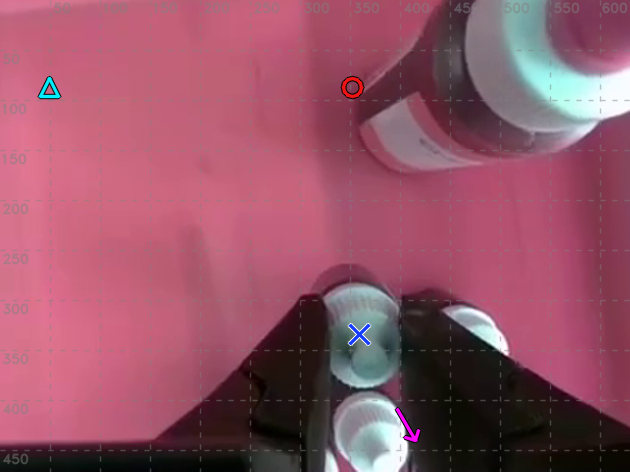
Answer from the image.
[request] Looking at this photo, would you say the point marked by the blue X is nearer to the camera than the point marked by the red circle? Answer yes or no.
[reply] yes
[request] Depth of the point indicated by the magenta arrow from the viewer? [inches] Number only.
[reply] 3.6
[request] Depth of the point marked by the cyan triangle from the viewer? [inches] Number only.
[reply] 6.5
